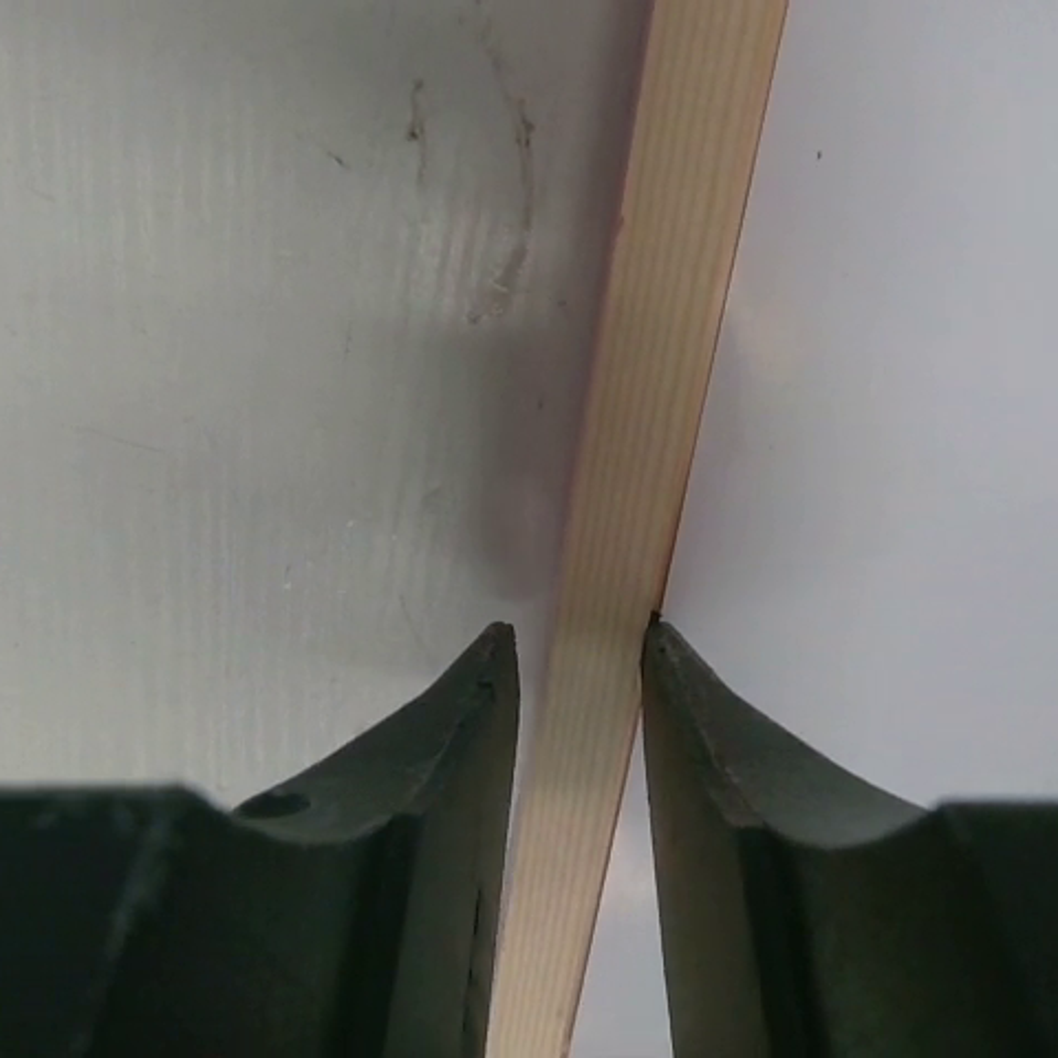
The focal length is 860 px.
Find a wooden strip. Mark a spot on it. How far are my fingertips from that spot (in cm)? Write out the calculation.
Where the fingertips would meet: pixel (574, 641), depth ≈ 14.9 cm
Wooden strip: pixel (708, 65), depth ≈ 12.6 cm
Forward = object depth - fingertip depth = 12.6 - 14.9 = -2.3 cm
Right of the fingertips ≈ 2.0 cm
Down from the fingertips ≈ -8.8 cm
Total distance = sqrt(forward^2 + right^2 + down^2) = sqrt((-2.3)^2 + 2.0^2 + (-8.8)^2) = 9.3 cm
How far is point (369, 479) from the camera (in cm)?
15.1
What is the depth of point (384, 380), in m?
0.145
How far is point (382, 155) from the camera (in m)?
0.133
